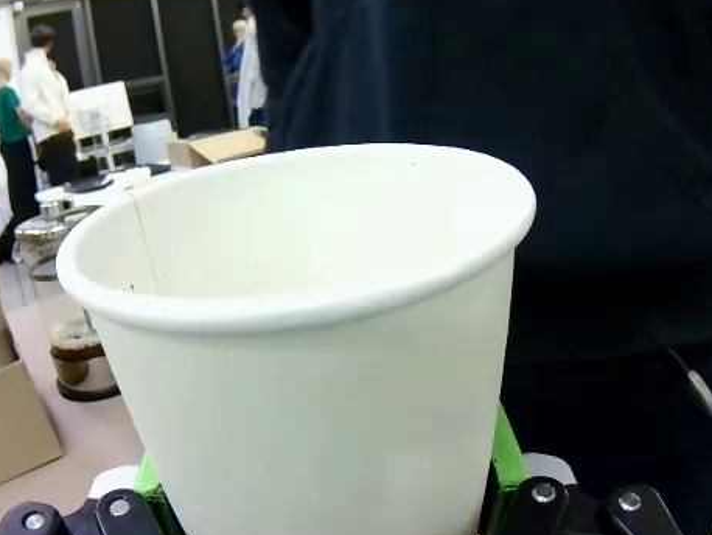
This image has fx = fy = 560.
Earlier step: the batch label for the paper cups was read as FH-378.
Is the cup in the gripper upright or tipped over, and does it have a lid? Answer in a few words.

Upright, with no lid.

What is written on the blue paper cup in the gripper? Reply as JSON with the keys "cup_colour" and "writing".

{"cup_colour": "white, not blue", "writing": null}

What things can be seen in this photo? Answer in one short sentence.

There is a paper cup, a gripper, a glass French press, cardboard boxes, a table, a computer screen and some people.

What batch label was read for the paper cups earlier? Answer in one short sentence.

The batch label for the paper cups was FH-378.

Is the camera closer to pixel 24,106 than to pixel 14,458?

no

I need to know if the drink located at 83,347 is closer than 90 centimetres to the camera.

yes

